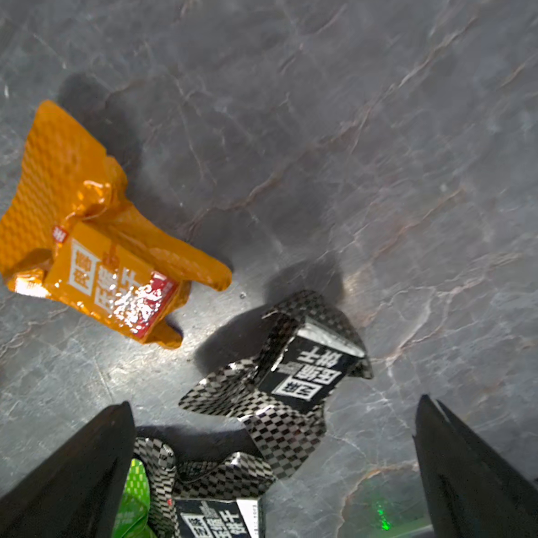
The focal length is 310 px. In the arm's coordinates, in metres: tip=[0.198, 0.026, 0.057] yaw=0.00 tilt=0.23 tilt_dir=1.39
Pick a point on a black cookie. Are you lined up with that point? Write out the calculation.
Black cookie: at (293, 374)
Spot straight below the gripper: (268, 369)
Error right in the image ≈ 0.010 m
Error up in the image ≈ -0.002 m
Image right, in the arm's axes = (cos(yaw), sin(yaw)) = (cos(0.00), sin(0.00)) = (1.000, 0.000)
Image up, in the arm's axes = (-sin(yaw), cos(yaw)) = (0.000, 1.000)
Move = error right × image right + error up × image up = 0.010 × (1.000, 0.000) + (-0.002) × (0.000, 1.000) = (0.010, -0.002) m
Goal = tip + move = (0.198, 0.026) + (0.010, -0.002) = (0.208, 0.024) m
Length of the move = √(0.010² + (-0.002)²) = 0.010 m
Lined up (within 0.02 m)? 0.010 < 0.02, so yes
